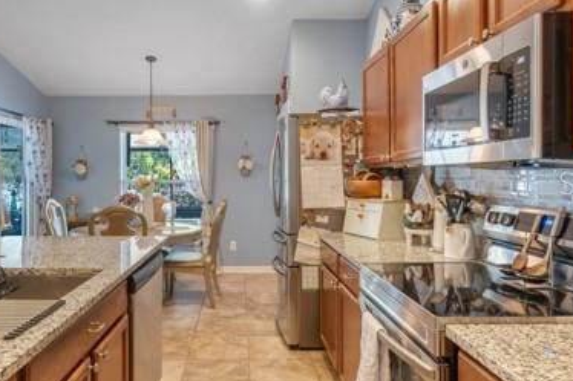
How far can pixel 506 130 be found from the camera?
4.78ft

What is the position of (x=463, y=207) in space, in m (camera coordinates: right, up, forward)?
(0.84, -0.08, 2.32)

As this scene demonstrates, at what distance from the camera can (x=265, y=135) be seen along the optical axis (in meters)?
6.05

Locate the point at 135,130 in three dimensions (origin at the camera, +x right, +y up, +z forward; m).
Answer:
(-2.02, 0.80, 6.03)

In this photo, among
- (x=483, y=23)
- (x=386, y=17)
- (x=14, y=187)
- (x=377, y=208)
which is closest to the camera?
(x=483, y=23)

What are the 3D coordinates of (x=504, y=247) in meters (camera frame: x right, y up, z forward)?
(0.87, -0.23, 1.97)

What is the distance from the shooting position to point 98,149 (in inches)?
235

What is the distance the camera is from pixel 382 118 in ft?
9.19

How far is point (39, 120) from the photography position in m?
5.52

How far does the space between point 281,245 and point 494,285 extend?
2099mm

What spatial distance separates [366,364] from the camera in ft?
5.76

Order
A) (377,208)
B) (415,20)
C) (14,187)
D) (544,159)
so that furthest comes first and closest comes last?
(14,187) > (377,208) > (415,20) > (544,159)

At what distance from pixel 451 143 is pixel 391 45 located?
3.38ft

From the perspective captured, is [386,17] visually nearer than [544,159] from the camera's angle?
No

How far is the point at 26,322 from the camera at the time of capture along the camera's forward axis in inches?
43.3

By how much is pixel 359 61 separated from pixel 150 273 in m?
2.76

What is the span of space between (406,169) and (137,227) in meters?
2.45

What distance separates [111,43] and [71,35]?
383 millimetres

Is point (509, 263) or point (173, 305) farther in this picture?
point (173, 305)

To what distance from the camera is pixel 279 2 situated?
12.9 feet

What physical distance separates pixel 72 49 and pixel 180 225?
2177mm

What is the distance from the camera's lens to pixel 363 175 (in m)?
3.21
